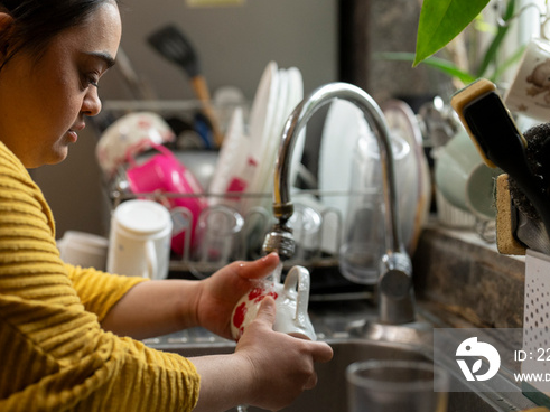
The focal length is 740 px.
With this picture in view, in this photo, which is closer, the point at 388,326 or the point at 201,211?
the point at 388,326

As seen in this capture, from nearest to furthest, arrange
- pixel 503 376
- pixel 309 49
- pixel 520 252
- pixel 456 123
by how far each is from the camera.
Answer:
1. pixel 520 252
2. pixel 503 376
3. pixel 456 123
4. pixel 309 49

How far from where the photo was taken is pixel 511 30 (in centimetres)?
157

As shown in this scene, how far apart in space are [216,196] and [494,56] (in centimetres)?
58

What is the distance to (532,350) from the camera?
683 mm

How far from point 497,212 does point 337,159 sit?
0.68 meters

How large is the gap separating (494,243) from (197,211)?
0.51m

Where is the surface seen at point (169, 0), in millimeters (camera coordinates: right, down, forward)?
(-259, -505, 1807)

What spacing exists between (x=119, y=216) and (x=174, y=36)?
733mm

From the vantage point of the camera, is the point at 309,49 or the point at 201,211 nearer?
the point at 201,211

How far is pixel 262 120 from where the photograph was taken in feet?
4.21

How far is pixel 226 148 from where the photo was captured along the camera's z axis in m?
1.33

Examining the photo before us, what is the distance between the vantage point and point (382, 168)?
3.51ft

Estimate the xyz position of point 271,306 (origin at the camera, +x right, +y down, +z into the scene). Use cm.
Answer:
(0, 11, 81)

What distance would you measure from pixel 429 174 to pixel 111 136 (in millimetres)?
624

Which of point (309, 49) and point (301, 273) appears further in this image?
point (309, 49)

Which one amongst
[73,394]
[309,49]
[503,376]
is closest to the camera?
[73,394]

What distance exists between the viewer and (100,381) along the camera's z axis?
23.8 inches

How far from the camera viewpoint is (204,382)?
26.5 inches

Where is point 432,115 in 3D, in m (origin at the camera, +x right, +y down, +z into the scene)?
(0.27, -0.15, 1.27)

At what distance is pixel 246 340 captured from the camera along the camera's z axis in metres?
0.75

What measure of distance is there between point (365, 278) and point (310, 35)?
31.9 inches

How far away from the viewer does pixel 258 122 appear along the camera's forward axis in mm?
1303
